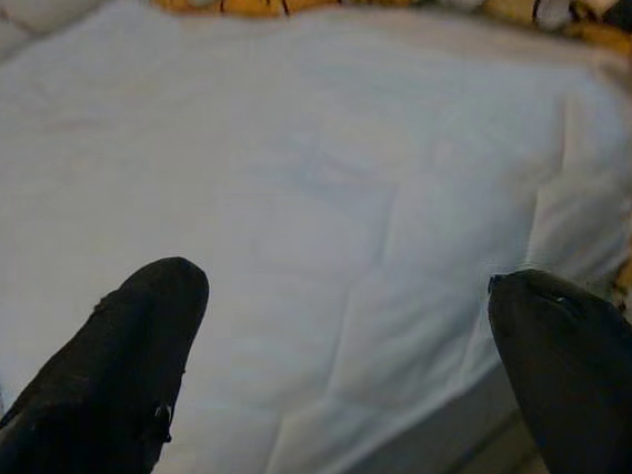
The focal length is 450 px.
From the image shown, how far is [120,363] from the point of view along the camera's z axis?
0.064m

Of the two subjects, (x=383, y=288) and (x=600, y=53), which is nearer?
(x=383, y=288)

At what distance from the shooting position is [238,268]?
0.410 metres

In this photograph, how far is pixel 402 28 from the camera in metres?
0.613

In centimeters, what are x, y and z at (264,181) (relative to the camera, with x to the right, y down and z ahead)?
(-5.4, -5.8, 48.1)

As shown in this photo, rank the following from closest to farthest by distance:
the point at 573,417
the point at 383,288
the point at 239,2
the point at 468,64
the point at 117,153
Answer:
the point at 573,417 → the point at 383,288 → the point at 468,64 → the point at 117,153 → the point at 239,2

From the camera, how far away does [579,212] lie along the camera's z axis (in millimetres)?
412

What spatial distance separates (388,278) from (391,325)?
0.129 feet

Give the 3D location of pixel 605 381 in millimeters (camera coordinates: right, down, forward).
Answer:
(42, 21, 66)

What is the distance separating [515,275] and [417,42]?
21.66 inches

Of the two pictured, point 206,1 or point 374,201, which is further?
point 206,1

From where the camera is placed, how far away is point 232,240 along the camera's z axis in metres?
0.436

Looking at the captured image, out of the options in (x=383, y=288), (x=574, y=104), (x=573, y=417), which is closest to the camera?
(x=573, y=417)

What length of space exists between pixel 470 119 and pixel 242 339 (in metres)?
0.306

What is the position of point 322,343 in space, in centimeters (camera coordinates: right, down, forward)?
(0.5, 8.4, 35.7)

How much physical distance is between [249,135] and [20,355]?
1.080 feet

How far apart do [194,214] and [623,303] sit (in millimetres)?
457

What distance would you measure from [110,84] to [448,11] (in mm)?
563

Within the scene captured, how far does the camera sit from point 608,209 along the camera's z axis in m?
0.424

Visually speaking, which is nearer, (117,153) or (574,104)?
(574,104)

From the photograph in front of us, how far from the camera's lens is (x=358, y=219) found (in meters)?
0.412

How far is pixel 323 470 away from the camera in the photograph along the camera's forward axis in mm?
349

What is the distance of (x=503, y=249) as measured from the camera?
391 mm
